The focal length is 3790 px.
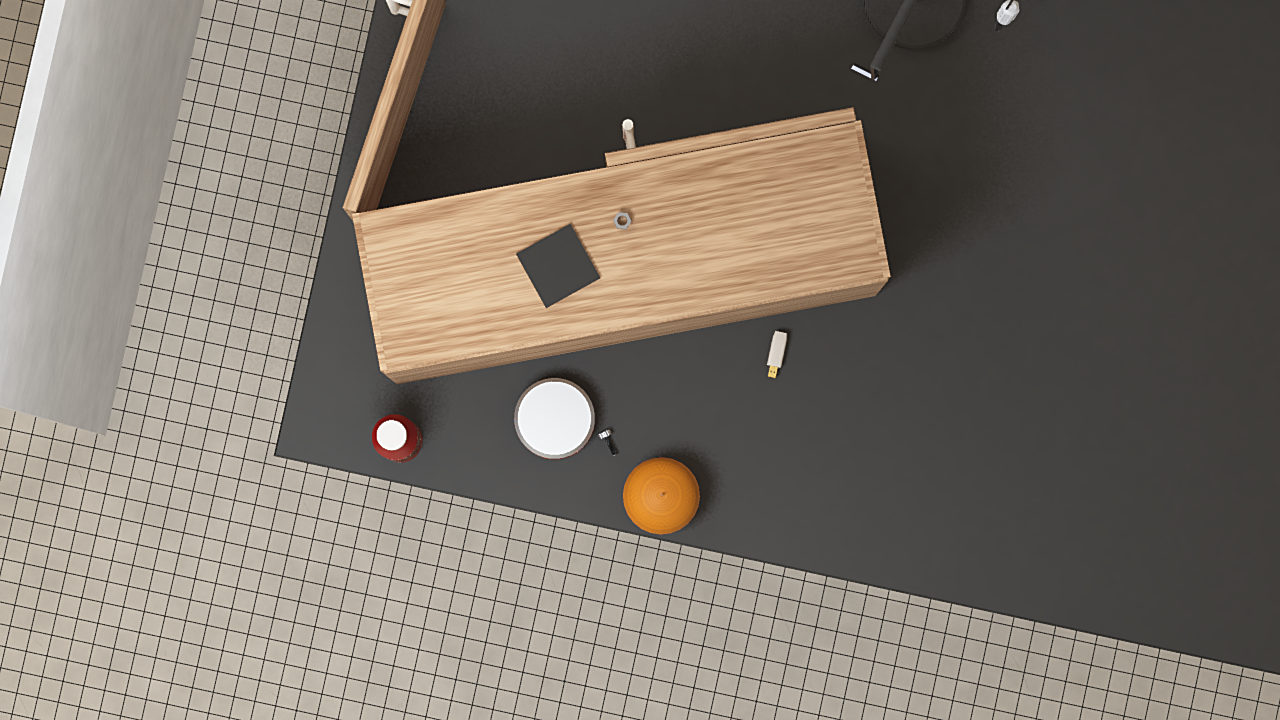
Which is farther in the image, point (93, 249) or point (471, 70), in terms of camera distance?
point (93, 249)

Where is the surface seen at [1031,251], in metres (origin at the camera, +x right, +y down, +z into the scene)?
(0.417, -0.116, 4.032)

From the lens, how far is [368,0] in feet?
15.976

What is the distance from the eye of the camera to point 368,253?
150.67 inches

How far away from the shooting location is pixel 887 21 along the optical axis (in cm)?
403.3

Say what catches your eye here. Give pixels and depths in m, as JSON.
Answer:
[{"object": "bottle", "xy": [397, 438], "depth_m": 3.871}, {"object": "plug", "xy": [776, 352], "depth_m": 4.013}]

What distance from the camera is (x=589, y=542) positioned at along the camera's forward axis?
4.829 m

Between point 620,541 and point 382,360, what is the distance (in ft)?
3.481

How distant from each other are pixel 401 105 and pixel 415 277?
0.694ft

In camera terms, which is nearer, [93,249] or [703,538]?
[703,538]

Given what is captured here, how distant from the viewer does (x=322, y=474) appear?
4834 mm

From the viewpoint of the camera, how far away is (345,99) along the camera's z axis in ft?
15.951

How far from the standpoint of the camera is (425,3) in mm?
3843

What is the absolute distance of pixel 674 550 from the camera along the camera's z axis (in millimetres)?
4828

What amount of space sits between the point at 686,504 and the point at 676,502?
0.041 feet

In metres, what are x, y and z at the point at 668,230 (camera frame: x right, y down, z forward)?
(0.029, -0.131, 3.829)

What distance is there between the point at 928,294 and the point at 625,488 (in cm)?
38.6

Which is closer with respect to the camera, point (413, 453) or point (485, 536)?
point (413, 453)
